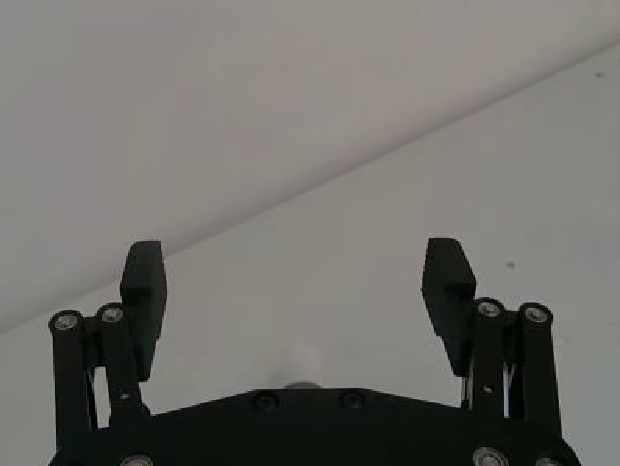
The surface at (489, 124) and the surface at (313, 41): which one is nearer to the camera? It looks like the surface at (313, 41) is nearer.
